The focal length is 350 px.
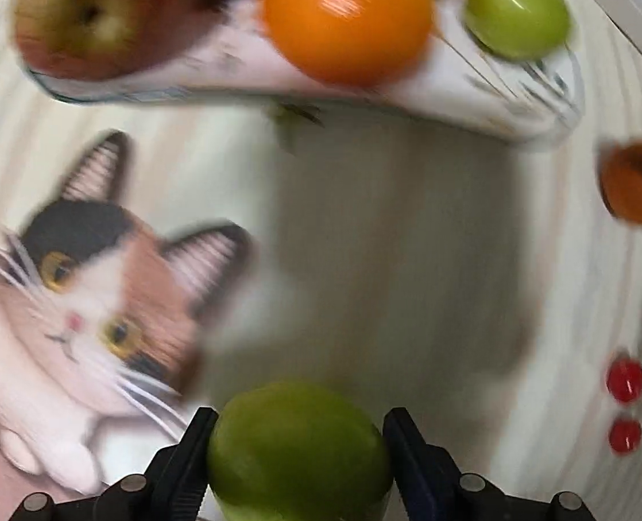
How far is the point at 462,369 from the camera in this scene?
139mm

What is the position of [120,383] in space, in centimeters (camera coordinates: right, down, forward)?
(-7.9, 4.6, 11.6)

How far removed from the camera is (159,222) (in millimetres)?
124

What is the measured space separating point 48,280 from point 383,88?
0.494 ft

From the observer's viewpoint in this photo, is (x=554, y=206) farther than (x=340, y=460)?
Yes

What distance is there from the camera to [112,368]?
0.382ft

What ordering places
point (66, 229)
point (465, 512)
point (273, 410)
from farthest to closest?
1. point (66, 229)
2. point (273, 410)
3. point (465, 512)

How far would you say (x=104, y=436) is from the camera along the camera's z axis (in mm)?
113

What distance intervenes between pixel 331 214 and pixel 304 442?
0.278ft

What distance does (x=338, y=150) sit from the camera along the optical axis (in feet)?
0.448

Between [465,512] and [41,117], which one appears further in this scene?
[41,117]

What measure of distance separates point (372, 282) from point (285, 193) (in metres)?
0.047

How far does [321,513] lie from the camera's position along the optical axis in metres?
0.070

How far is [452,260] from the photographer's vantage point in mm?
141

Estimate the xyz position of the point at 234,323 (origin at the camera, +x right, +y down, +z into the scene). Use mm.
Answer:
(-32, 23, 126)

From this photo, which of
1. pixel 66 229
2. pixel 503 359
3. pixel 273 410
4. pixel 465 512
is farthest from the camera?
pixel 503 359

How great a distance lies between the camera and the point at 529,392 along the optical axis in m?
0.145

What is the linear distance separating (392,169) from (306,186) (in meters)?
0.036

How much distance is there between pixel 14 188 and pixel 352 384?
6.92 inches

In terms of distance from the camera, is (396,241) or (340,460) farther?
(396,241)

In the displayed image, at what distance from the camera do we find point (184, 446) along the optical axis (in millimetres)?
81

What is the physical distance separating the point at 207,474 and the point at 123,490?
30 millimetres

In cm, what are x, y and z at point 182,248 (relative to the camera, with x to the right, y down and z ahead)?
(-5.1, -0.6, 12.5)
